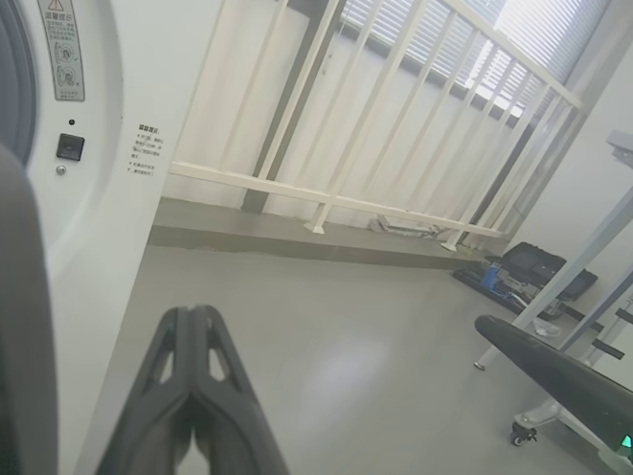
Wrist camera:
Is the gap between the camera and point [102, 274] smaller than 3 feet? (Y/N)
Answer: Y
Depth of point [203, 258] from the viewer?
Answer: about 4.6 feet
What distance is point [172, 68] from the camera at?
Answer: about 1.3 feet
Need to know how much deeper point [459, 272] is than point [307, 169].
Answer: about 2.0 feet
